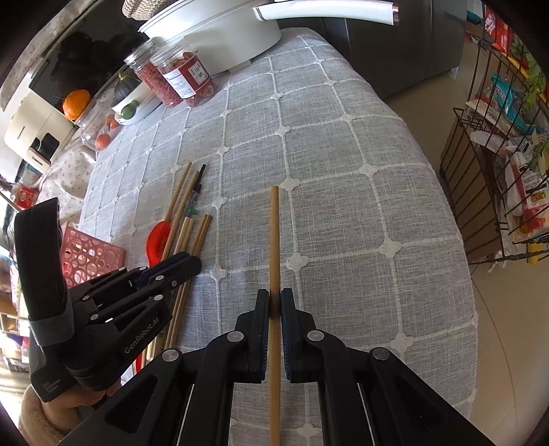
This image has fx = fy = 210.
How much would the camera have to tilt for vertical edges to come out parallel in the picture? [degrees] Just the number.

63

